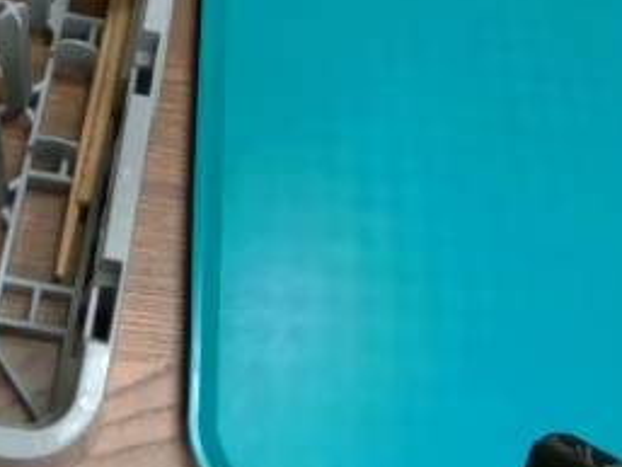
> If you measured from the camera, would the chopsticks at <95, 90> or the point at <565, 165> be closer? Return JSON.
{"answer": "chopsticks at <95, 90>"}
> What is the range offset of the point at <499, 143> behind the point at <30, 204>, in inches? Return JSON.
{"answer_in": 3.9}
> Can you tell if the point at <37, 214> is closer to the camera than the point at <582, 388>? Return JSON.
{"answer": true}
